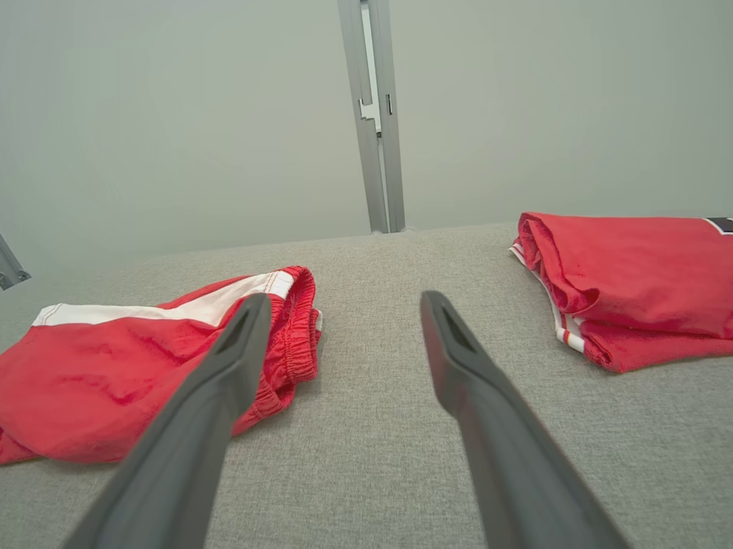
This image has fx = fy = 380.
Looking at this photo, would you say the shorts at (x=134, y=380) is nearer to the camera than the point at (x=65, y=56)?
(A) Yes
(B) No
(A) Yes
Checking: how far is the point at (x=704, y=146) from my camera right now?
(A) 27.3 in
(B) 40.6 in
(A) 27.3 in
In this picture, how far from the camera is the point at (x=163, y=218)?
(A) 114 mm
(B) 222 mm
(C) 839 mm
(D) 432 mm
(C) 839 mm
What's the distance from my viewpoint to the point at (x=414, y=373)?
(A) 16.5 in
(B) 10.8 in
(B) 10.8 in
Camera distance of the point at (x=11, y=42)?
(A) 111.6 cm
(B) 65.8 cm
(B) 65.8 cm
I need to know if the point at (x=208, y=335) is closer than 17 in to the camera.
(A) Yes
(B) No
(A) Yes
